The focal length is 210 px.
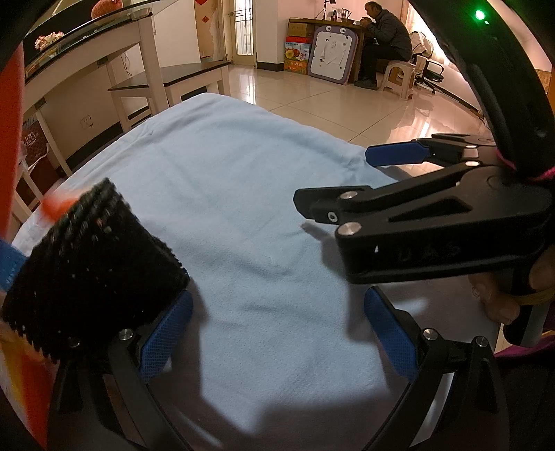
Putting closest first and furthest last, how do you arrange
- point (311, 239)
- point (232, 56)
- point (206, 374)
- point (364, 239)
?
point (364, 239) < point (206, 374) < point (311, 239) < point (232, 56)

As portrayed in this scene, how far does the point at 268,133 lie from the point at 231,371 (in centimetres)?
21.1

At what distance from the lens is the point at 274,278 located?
12.2cm

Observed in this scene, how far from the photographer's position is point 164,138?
0.702ft

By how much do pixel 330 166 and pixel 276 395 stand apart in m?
0.17

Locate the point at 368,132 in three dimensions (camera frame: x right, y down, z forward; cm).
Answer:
(59.1, -63.1, 120.3)

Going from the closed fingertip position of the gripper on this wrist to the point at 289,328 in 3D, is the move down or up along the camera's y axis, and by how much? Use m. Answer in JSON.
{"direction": "down", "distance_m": 0.018}

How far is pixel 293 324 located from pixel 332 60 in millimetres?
2469

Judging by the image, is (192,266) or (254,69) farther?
(254,69)

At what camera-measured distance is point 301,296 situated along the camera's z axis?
0.12m

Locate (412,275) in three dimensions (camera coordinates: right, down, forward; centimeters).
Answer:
(4.4, 1.5, 5.9)

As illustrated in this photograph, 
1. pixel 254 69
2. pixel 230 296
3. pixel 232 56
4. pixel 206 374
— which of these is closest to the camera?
pixel 206 374

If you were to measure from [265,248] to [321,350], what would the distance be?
0.07 m

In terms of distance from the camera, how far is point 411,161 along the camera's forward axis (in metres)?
0.13

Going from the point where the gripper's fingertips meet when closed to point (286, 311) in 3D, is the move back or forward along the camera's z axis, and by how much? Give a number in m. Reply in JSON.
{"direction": "back", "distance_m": 0.020}

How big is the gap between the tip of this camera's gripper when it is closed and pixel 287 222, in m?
0.04

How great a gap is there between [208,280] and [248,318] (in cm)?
3.4

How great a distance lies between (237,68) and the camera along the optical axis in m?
2.25

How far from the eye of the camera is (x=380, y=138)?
45.73 inches

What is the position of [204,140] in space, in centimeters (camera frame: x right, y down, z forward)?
(-8.0, -9.5, 20.7)

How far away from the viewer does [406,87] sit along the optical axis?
164.6cm

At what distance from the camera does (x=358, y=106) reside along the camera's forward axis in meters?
1.46

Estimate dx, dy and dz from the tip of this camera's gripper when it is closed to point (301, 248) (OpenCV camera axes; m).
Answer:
(0.015, -0.022, 0.003)

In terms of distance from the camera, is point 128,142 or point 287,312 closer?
point 287,312

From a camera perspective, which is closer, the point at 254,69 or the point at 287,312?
the point at 287,312

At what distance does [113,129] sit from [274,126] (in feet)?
5.78

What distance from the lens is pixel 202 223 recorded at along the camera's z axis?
14.4 centimetres
